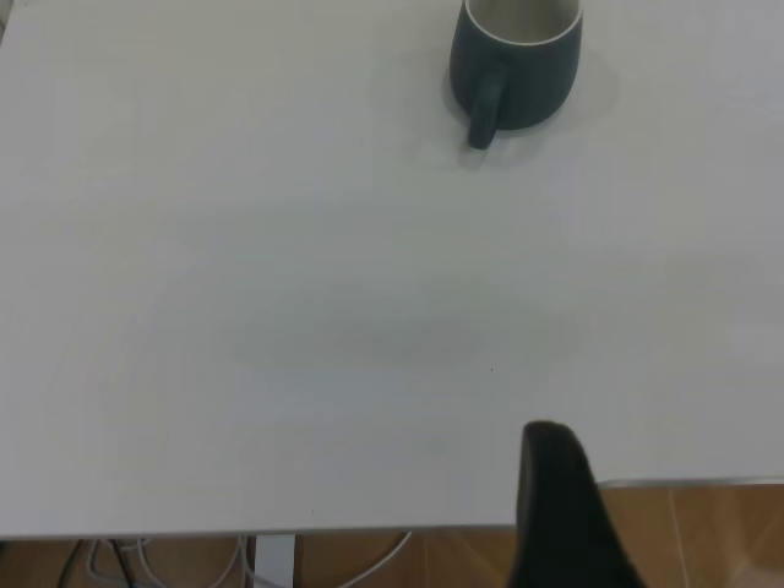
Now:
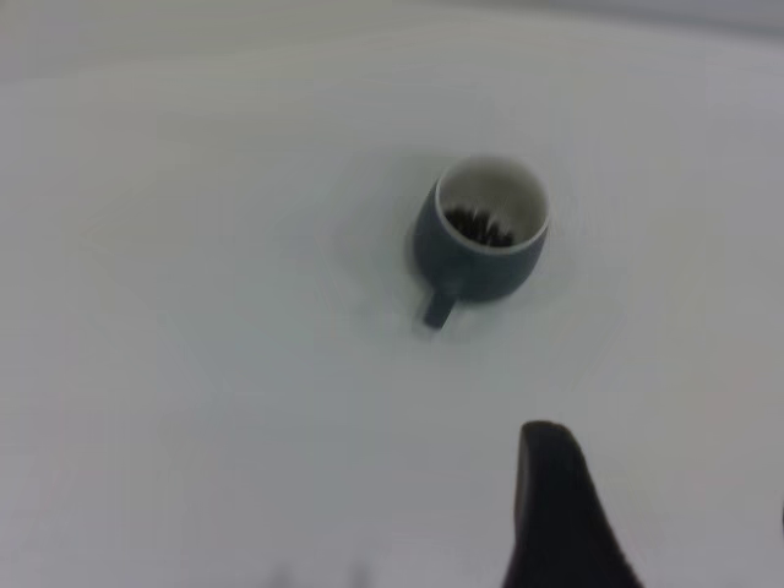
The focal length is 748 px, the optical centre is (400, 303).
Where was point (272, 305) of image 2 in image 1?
[320, 153]
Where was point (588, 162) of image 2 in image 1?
out of view
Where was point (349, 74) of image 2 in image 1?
out of view
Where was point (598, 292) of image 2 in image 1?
[639, 110]
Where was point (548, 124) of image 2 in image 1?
out of view
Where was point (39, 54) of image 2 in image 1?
out of view
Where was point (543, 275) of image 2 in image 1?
[582, 100]
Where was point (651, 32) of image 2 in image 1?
out of view
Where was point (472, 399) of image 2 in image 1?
[525, 215]
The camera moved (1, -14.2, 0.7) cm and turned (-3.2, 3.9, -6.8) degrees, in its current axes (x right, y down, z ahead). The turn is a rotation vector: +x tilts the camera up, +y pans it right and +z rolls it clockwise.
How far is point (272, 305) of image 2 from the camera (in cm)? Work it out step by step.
Same point in image 1: (320, 153)
Lens distortion: small
Without the rotation = (320, 153) rotated by (3.2, -3.9, 6.8) degrees = (288, 96)
Disparity in y = 96 - 305 = -209 px
Pixels from centre = 96 - 303 = -207 px
Depth = (focal length * move down - pixels from centre * move ahead) / disparity = (748 * (-14.2) - (-207) * 0.7) / (-209) = (-10621.6 - (-144.9)) / (-209) = -10476.7 / (-209) = 50.1 cm
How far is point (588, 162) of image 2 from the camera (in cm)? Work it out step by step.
Same point in image 1: out of view, so can't triangulate
Estimated depth: about 58.0 cm
